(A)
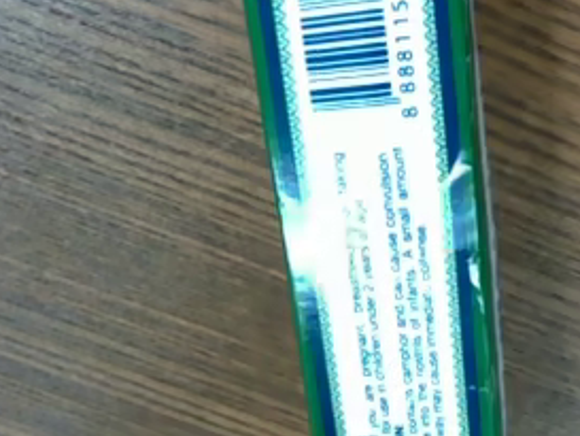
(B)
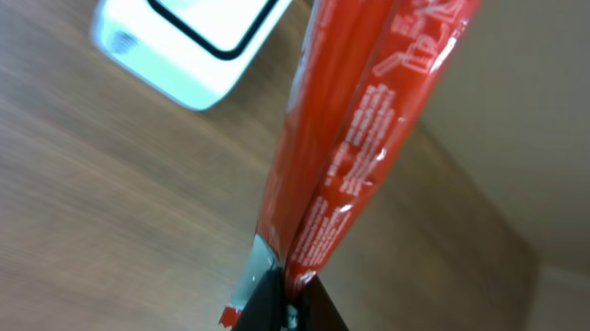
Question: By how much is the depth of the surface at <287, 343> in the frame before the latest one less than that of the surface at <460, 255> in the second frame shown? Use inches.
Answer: 15.1

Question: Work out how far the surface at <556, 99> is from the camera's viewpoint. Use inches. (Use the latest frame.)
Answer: 11.9

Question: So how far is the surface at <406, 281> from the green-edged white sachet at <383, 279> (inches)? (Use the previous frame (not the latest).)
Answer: 0.1

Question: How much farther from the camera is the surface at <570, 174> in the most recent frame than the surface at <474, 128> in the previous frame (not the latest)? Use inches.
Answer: 12.1

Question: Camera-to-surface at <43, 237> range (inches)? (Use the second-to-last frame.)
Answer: 4.9

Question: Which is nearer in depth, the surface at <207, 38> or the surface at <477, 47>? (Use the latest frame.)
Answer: surface at <207, 38>

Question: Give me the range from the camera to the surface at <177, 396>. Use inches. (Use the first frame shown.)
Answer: 5.1

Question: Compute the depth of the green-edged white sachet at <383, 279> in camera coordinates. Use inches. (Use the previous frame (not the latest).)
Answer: 3.4

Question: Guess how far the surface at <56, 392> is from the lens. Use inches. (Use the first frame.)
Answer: 5.2

